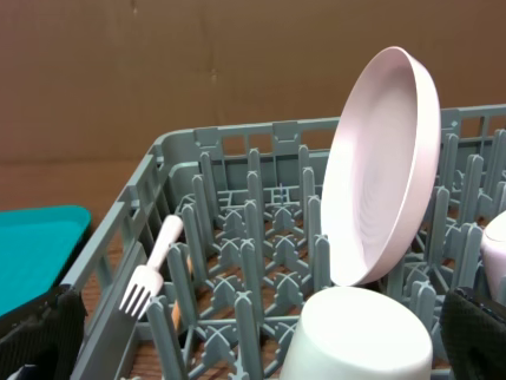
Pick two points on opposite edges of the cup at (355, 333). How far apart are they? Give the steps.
Real size ≈ 5.8 cm
Edges: (294, 333), (428, 333)
Apparent size = 428 - 294 = 134 px
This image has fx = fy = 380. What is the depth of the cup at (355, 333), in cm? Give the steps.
Depth = focal length * real size / apparent size = 380 * 5.8 / 134 = 16.4 cm
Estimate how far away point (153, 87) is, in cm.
60.7
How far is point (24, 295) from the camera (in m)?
0.37
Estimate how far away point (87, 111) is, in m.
0.64
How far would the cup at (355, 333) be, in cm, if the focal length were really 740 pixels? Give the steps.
Depth = focal length * real size / apparent size = 740 * 5.8 / 134 = 32.0 cm
